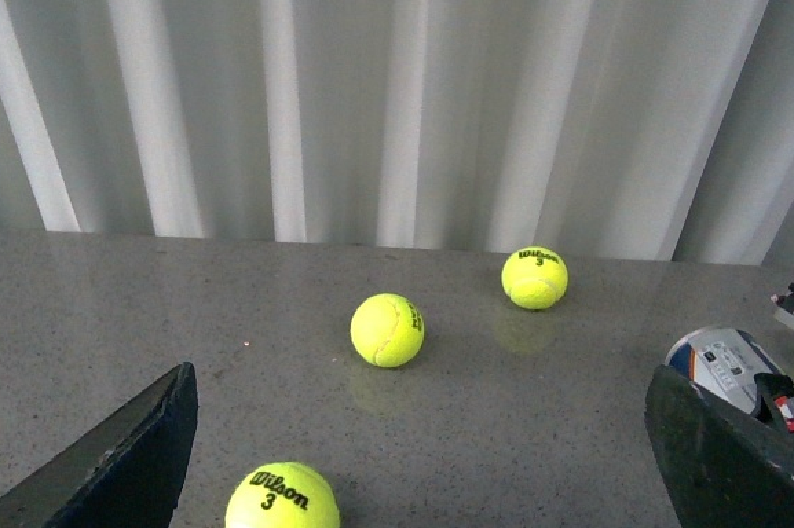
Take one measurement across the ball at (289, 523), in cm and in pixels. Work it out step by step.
Physical size ~ 6.5 cm
Opposite edges: (226, 523), (339, 523)
Size in pixels = 339 - 226 = 113 px
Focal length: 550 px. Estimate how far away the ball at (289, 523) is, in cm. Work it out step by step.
Depth = focal length * physical size / size in pixels = 550 * 6.5 / 113 = 31.6 cm
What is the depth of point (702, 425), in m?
0.084
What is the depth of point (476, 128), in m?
0.644
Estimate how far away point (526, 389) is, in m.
0.494
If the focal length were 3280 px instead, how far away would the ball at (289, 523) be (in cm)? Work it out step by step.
Depth = focal length * physical size / size in pixels = 3280 * 6.5 / 113 = 188.7 cm
